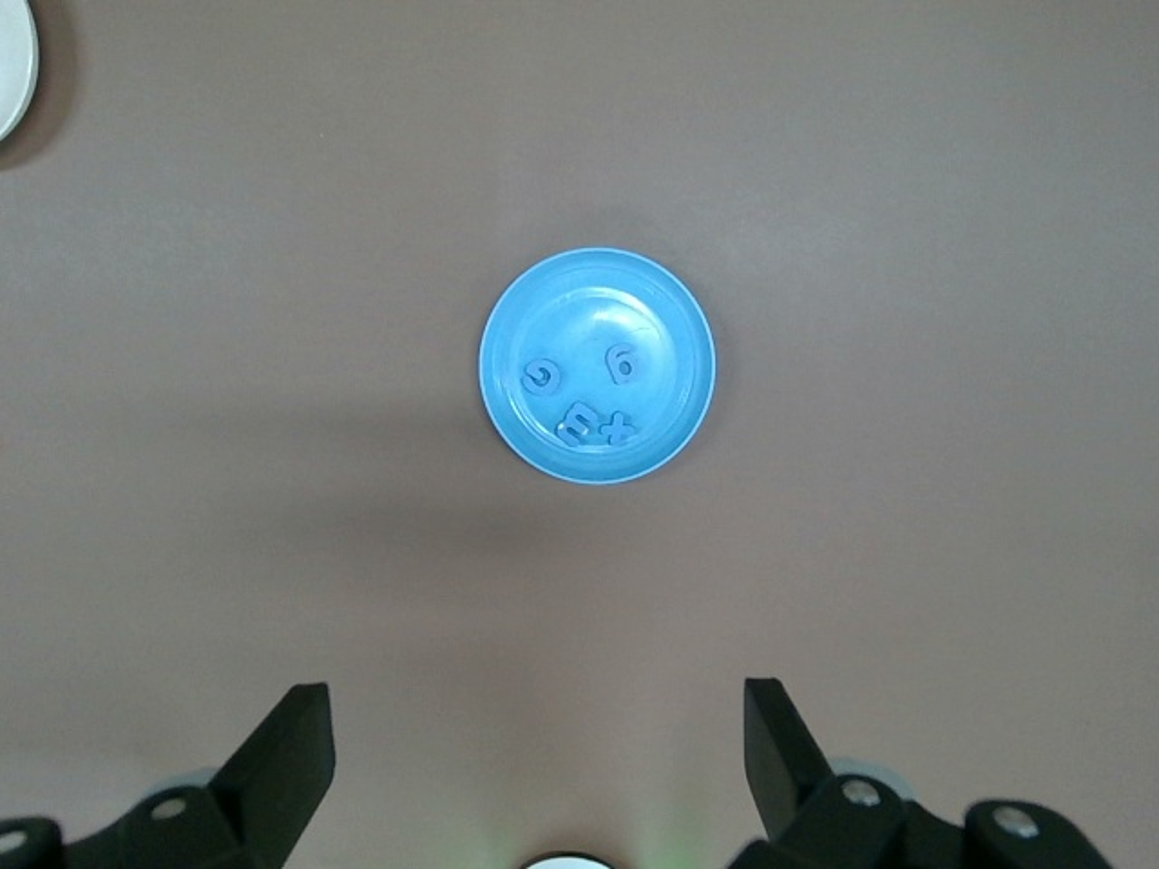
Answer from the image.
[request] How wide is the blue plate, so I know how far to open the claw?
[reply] About 196 millimetres.
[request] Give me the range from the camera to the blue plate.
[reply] About 603 millimetres.
